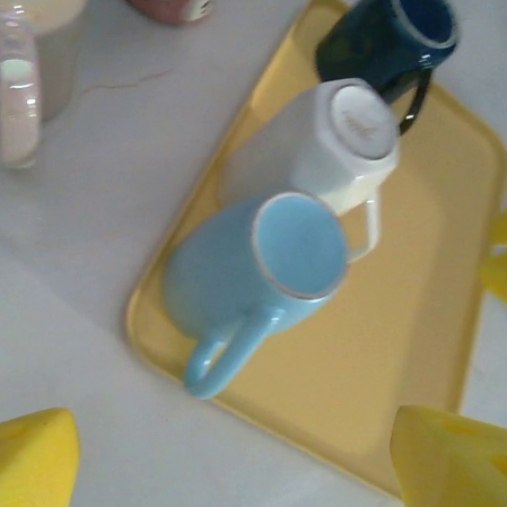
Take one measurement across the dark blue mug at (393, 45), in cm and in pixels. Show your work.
Physical size ~ 8.5 cm
Endpoints: (345, 13), (431, 70)
Apparent size = sqrt((431 - 345)**2 + (70 - 13)**2) = 103 px
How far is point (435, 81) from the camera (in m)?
0.467
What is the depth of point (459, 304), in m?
0.396
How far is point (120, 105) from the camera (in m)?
0.312
